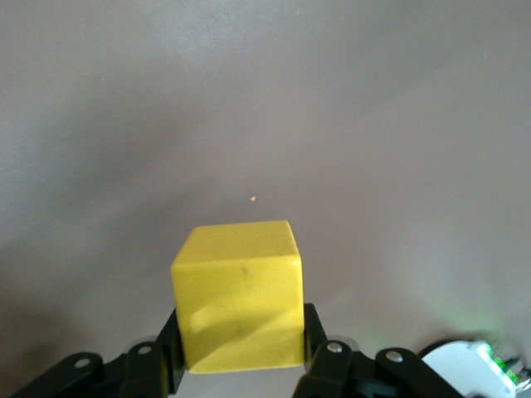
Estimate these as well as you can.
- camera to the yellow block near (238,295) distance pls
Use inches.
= 4.8
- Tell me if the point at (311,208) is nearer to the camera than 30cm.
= no
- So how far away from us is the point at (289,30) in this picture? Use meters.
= 0.305
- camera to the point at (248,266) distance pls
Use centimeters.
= 11.9
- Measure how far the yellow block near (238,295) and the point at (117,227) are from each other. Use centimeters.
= 28.1
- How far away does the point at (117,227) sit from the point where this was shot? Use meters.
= 0.354
